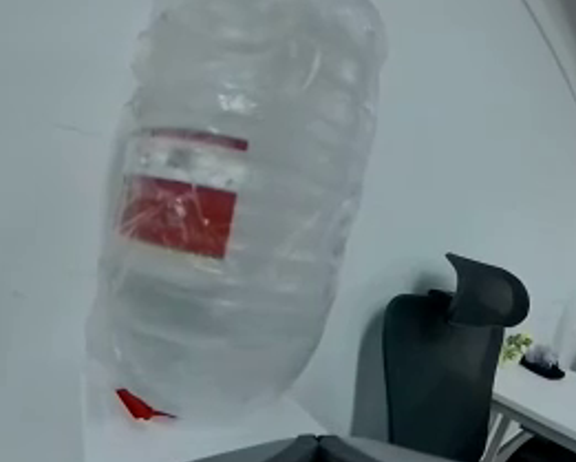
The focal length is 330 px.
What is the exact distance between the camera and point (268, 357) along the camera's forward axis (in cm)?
30.0

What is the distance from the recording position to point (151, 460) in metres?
0.273

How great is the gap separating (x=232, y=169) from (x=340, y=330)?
0.509 m

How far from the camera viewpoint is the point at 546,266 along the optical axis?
4.413ft

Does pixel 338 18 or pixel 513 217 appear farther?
pixel 513 217

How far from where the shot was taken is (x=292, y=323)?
30.0 centimetres

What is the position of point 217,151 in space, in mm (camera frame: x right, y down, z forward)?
(-54, -61, 254)

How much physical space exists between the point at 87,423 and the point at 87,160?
0.316 m

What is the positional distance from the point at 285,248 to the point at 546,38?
1.565 metres

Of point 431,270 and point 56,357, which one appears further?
point 431,270

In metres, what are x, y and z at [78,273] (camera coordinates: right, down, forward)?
(-0.280, 0.049, 0.406)

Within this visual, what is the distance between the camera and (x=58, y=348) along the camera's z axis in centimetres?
39.5

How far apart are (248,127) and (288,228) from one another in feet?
0.281

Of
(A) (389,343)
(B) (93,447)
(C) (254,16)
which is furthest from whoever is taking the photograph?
(A) (389,343)

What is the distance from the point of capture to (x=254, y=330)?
281 mm

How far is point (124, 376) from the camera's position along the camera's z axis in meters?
0.269

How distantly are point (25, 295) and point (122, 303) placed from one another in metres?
0.229

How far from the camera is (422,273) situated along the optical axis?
31.16 inches

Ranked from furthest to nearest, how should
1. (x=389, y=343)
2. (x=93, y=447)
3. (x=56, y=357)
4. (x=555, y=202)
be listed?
(x=555, y=202) > (x=389, y=343) > (x=56, y=357) > (x=93, y=447)

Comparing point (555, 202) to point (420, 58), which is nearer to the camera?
point (420, 58)

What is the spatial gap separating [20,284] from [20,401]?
0.173m

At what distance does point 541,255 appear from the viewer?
1.284 m

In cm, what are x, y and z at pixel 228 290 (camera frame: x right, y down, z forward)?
(-4.8, 4.7, 26.1)
